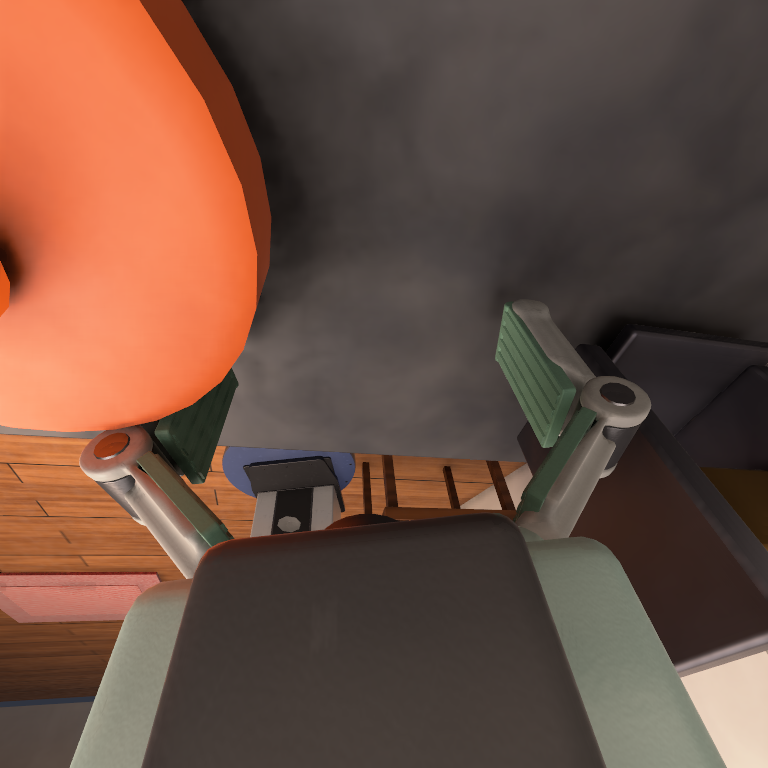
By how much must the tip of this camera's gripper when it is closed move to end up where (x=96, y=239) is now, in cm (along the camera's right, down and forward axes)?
(-3.7, -0.8, -7.7)

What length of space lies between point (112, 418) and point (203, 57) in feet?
0.234

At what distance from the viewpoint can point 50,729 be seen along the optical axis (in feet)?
13.872

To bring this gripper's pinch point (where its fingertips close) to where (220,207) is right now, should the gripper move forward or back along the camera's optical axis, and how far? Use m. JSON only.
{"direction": "back", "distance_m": 0.077}

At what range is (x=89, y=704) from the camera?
4430mm

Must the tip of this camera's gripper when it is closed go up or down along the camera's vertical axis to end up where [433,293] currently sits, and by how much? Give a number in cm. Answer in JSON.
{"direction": "up", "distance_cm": 1.9}

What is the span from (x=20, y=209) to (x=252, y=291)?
3.3 cm

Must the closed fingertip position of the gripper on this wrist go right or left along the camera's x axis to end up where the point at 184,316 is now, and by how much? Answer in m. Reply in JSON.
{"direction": "left", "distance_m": 0.029}

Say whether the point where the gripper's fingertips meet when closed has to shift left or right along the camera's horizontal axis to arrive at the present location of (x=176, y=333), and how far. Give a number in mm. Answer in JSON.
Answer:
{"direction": "left", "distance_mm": 32}

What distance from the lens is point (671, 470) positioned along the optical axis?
0.329ft

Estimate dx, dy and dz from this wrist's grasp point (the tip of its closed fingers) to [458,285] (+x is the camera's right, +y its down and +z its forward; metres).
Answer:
(0.034, -0.022, 0.004)

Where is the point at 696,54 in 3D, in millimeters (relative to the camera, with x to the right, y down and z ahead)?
(82, -86, 99)

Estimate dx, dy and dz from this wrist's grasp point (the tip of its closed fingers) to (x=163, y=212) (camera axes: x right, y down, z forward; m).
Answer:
(-0.026, -0.011, -0.079)

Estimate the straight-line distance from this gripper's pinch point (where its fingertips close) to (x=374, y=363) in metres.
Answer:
0.027

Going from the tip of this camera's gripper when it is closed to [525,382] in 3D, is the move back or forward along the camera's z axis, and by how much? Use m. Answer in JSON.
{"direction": "back", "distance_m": 0.018}

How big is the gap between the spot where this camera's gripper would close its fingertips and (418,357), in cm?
3.4

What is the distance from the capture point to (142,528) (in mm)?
1911

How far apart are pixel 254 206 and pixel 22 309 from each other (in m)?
0.044

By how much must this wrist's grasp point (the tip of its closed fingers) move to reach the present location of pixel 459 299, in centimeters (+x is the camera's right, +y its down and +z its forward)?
(3.6, -1.7, 0.8)

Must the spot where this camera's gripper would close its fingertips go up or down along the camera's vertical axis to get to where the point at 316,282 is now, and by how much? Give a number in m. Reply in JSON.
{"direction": "up", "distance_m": 0.021}
